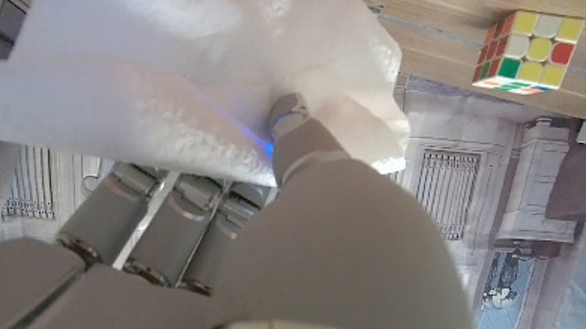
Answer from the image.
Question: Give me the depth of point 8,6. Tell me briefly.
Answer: Its depth is about 24 inches.

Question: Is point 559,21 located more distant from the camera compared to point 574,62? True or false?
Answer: false

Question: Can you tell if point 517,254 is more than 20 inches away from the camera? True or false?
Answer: true

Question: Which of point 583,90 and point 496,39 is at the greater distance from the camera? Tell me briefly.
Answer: I think point 583,90.

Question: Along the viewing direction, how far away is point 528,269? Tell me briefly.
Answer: The depth is 34 inches.

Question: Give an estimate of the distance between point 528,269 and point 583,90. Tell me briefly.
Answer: ~18 inches

